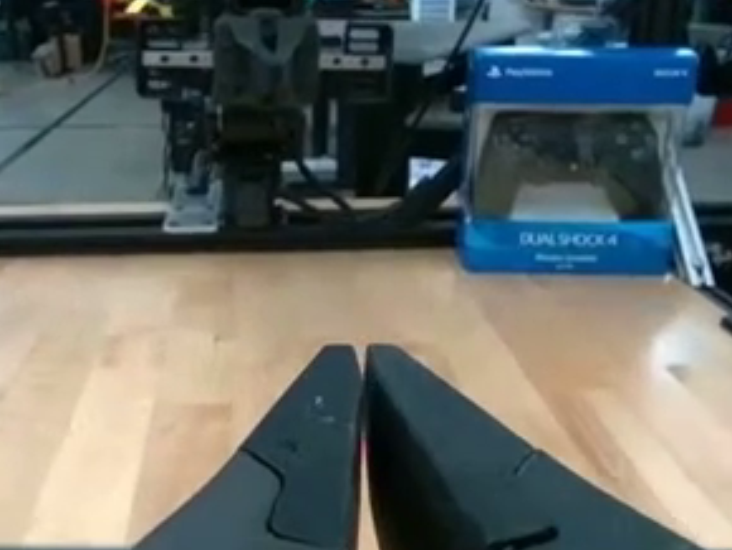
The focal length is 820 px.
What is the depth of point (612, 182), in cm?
68.3
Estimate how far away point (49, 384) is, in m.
0.518
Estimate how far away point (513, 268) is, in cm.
69.6
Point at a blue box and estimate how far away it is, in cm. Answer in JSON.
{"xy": [571, 129], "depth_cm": 66.9}
